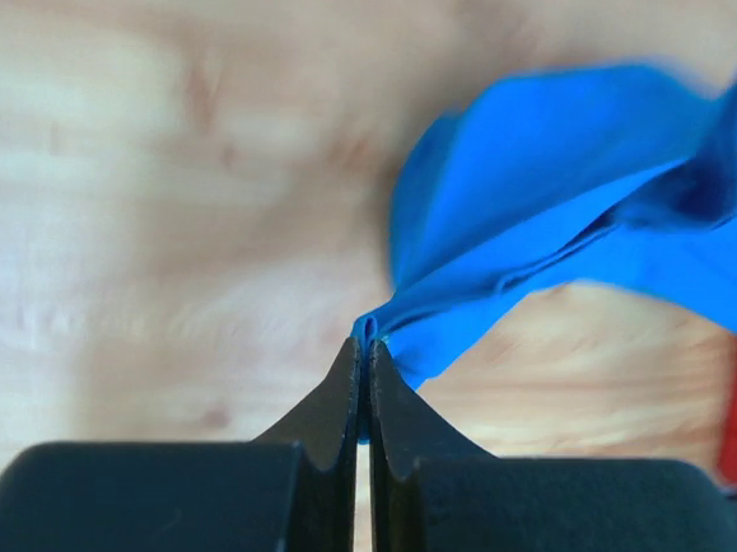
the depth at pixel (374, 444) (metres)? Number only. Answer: 0.077
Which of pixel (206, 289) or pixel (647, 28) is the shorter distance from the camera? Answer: pixel (206, 289)
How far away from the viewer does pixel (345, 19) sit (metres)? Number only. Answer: 0.259
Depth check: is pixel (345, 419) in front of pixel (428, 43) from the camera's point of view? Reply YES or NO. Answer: YES.
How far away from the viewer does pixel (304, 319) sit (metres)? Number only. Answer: 0.277
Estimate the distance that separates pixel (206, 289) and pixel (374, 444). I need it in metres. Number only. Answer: 0.193
